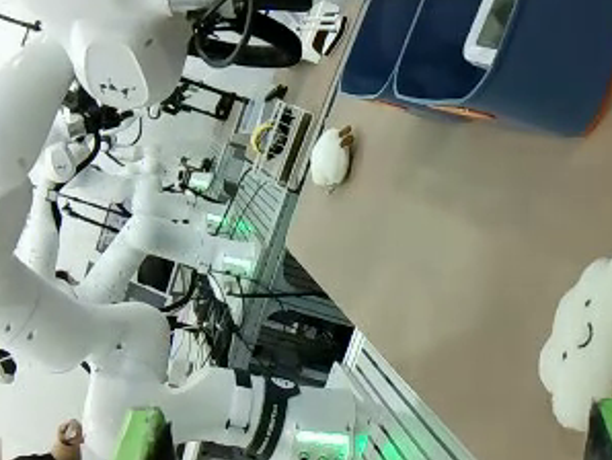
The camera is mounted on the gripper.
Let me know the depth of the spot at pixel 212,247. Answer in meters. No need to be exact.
2.39 m

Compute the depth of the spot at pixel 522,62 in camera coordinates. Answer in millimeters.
454 mm

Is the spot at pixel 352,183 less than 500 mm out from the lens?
No

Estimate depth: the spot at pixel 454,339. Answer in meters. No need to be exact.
0.60 m

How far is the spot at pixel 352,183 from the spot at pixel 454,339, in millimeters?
438 mm

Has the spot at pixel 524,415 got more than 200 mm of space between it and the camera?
Yes

